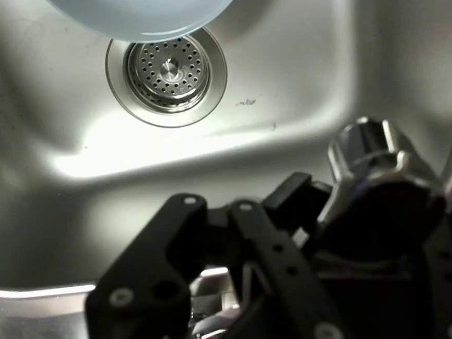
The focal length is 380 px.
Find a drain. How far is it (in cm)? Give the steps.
Location: (219, 73)
Edge pixels: (110, 88), (227, 73)
Size in pixels = √((227 - 110)² + (88 - 73)²) = 118 px
Physical size ≈ 12.6 cm
Distance from the camera = focal length × physical size / size in pixels = 380 × 12.6 / 118 = 40.6 cm
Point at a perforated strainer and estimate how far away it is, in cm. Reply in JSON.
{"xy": [169, 70], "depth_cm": 39.6}
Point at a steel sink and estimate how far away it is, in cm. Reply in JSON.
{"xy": [294, 57], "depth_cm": 38.9}
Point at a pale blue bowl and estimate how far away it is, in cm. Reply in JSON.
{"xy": [139, 16], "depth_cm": 34.4}
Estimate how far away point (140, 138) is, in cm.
43.4
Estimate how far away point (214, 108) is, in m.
0.418
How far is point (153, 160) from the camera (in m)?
0.445
